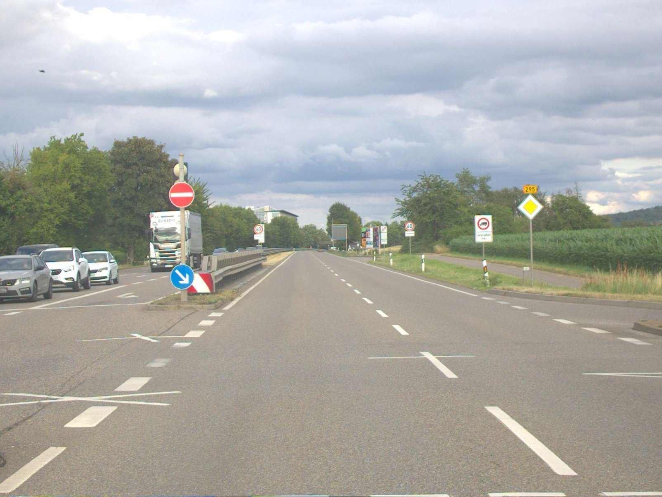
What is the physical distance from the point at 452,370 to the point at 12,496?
31.1 ft

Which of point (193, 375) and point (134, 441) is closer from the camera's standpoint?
point (134, 441)

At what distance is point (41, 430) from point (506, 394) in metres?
5.11

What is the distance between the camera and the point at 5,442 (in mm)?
10836

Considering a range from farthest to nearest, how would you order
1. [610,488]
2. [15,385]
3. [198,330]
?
[198,330]
[15,385]
[610,488]

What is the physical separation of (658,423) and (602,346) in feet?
31.5

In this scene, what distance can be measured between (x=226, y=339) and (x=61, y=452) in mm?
12331

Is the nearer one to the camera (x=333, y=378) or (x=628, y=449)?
(x=628, y=449)

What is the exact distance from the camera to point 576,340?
2287 cm

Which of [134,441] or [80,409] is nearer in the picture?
[134,441]

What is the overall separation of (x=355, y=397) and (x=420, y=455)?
13.4ft

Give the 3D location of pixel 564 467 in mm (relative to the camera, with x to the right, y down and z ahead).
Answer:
(1599, 1491, 9766)

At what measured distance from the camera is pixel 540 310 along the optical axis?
3296 cm

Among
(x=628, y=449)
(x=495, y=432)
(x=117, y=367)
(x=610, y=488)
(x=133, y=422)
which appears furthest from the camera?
(x=117, y=367)

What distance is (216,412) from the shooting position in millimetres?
12972

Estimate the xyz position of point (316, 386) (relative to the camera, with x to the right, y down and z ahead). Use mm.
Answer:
(-156, 1481, 15348)

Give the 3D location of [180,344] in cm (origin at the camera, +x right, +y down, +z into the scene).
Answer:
(-230, 146, 2169)

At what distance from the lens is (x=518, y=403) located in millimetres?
13695

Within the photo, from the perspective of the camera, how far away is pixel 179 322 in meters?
27.1

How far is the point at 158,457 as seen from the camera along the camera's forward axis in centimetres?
1021

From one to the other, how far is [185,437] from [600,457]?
3.25 m

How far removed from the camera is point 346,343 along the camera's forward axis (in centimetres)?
2188

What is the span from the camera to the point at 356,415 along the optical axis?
41.9 ft
